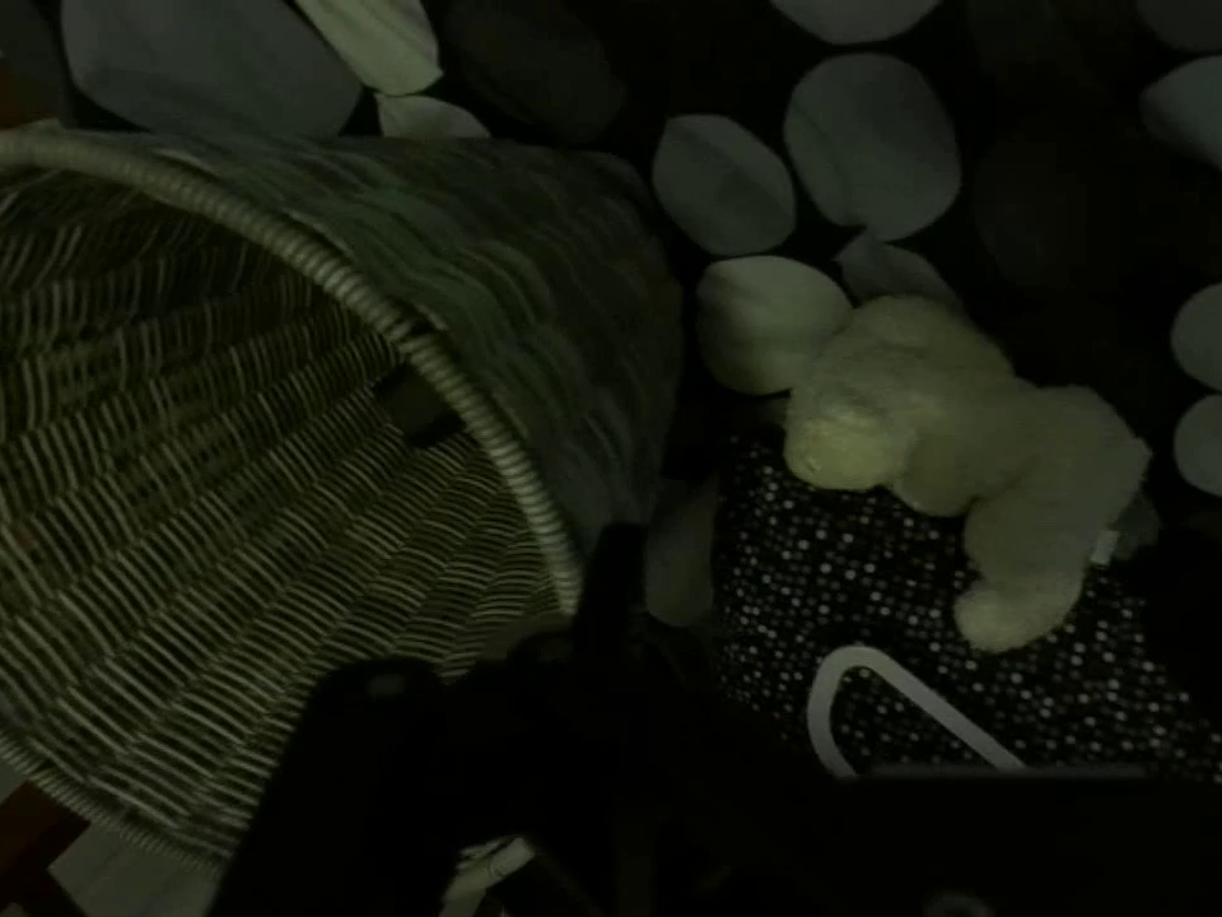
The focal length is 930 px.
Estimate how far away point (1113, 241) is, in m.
0.404
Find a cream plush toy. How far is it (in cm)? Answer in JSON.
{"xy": [965, 445], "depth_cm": 41.6}
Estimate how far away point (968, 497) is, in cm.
43.3
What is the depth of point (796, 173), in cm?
42.5
